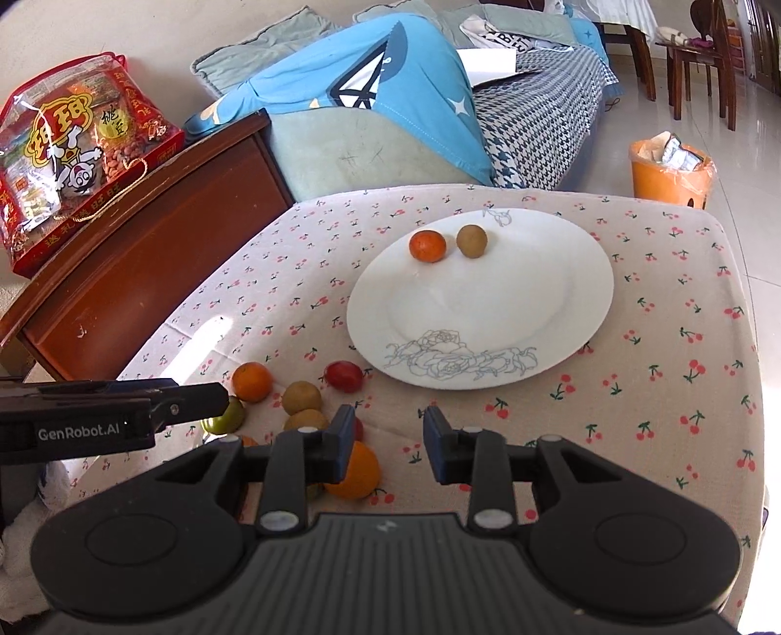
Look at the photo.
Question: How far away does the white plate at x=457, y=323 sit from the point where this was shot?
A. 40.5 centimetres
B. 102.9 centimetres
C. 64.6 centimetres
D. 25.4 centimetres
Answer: D. 25.4 centimetres

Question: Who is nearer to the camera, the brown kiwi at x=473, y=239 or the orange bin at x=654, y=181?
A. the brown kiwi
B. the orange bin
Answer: A. the brown kiwi

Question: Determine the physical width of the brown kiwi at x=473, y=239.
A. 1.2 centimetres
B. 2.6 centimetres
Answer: B. 2.6 centimetres

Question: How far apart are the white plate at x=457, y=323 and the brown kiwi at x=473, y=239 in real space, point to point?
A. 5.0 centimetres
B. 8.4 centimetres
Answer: B. 8.4 centimetres

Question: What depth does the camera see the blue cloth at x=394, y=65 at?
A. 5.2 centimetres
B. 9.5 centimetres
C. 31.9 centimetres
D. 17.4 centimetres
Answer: C. 31.9 centimetres

